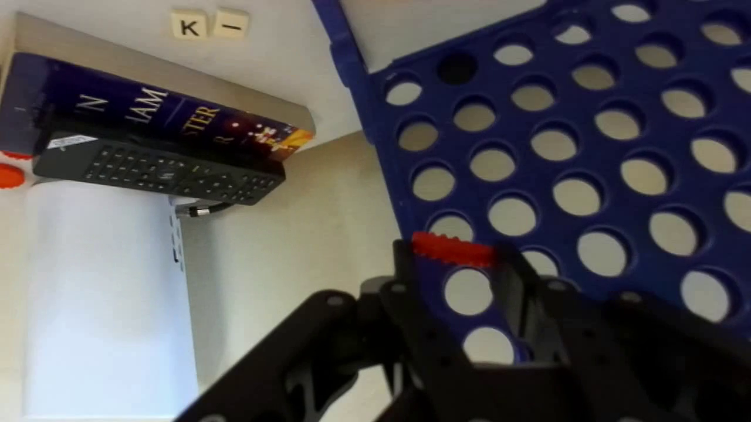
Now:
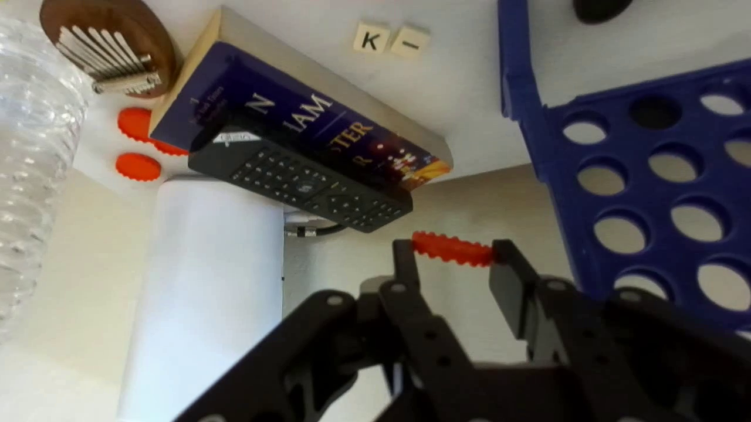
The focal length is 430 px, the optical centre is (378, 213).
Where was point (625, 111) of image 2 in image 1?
[434, 69]
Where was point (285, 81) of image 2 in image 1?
[109, 80]
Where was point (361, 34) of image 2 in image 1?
[177, 23]
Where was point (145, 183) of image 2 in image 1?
[11, 189]
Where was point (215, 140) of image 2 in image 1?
[49, 147]
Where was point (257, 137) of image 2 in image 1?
[93, 137]
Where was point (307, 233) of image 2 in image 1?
[200, 212]
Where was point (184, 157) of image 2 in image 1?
hidden
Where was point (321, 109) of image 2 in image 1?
[159, 99]
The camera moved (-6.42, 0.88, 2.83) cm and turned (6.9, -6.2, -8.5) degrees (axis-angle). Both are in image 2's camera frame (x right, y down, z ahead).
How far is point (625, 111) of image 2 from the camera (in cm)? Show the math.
Match in image 1: (434, 69)
Lens distortion: small
Without the rotation = (434, 69) rotated by (-6.9, 6.2, 8.5) degrees = (496, 135)
Disparity in x = 496 - 625 = -129 px
Pixels from centre = 496 - 378 = 118 px
Depth = (focal length * move right - pixels from centre * move ahead) / disparity = (430 * (-6.42) - 118 * 2.83) / (-129) = (-2760.6 - 333.94) / (-129) = -3094.54 / (-129) = 24.0 cm
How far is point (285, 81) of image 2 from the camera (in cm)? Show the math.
Match in image 1: (109, 80)
Lens distortion: small
Without the rotation = (109, 80) rotated by (-6.9, 6.2, 8.5) degrees = (194, 109)
Disparity in x = 194 - 285 = -91 px
Pixels from centre = 194 - 378 = -184 px
Depth = (focal length * move right - pixels from centre * move ahead) / disparity = (430 * (-6.42) - (-184) * 2.83) / (-91) = (-2760.6 - (-520.72)) / (-91) = -2239.88 / (-91) = 24.6 cm
